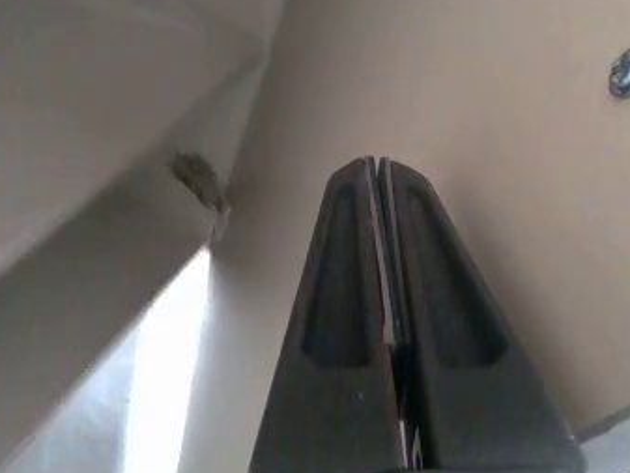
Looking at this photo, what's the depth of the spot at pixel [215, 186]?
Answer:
23.6 inches
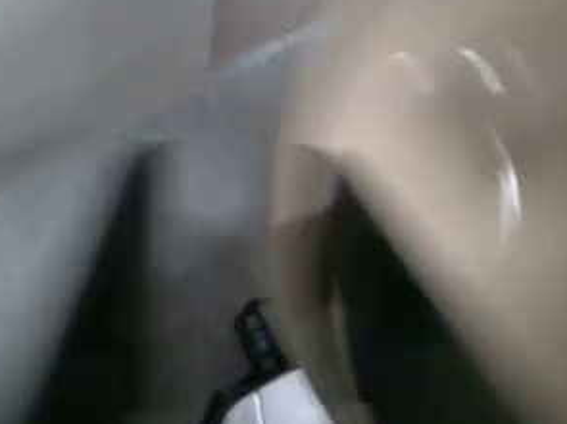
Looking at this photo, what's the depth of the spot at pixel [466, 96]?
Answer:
6.3 inches
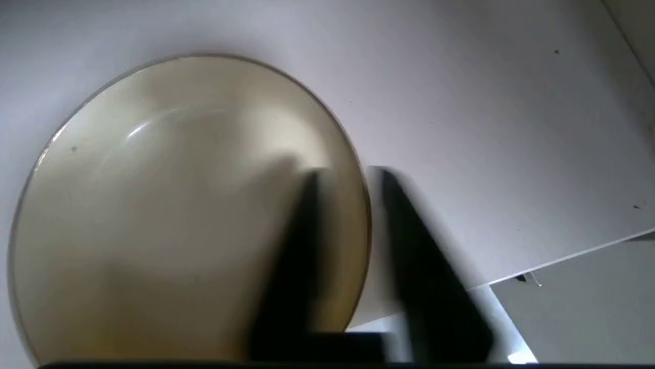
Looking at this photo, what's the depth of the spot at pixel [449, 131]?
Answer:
6.1 inches
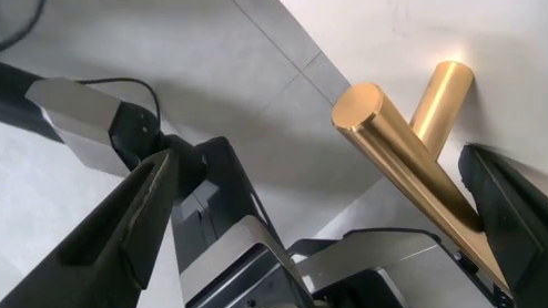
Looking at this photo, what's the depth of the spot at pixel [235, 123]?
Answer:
27.9 inches
